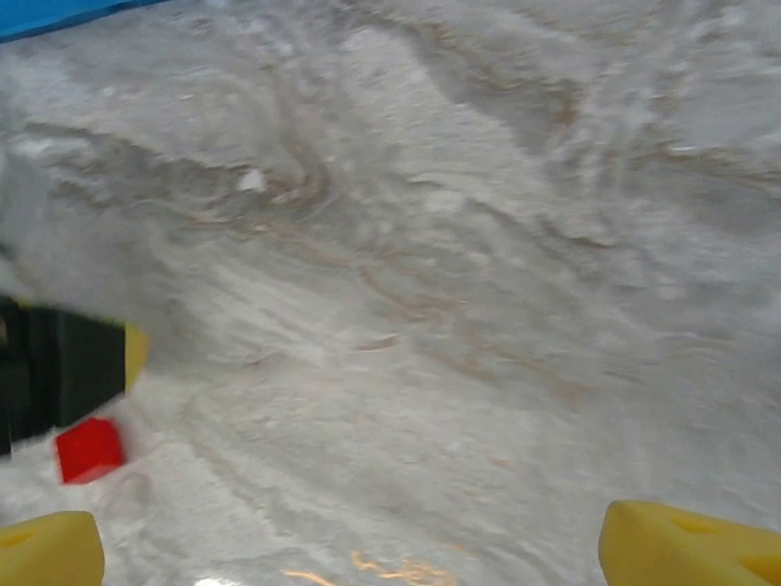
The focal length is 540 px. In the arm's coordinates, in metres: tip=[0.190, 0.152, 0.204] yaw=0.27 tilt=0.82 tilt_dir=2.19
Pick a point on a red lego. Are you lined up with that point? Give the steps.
Red lego: pixel (88, 448)
Where the gripper would land, going straight down: (482, 510)
Offset right in the picture ≈ -0.232 m
Offset up in the picture ≈ 0.040 m
Picture right, in the arm's axes = (cos(yaw), sin(yaw)) = (cos(0.27), sin(0.27)) = (0.964, 0.267)
Picture up, in the arm's axes = (-sin(yaw), cos(yaw)) = (-0.267, 0.964)
Move = offset right · picture right + offset up · picture up = -0.232 · (0.964, 0.267) + 0.040 · (-0.267, 0.964) = (-0.234, -0.023) m
New position = tip + move = (0.190, 0.152) + (-0.234, -0.023) = (-0.044, 0.129) m
Distance to move = √((-0.234)² + (-0.023)²) = 0.235 m
Lined up (within 0.02 m)? 0.235 ≥ 0.02, so no
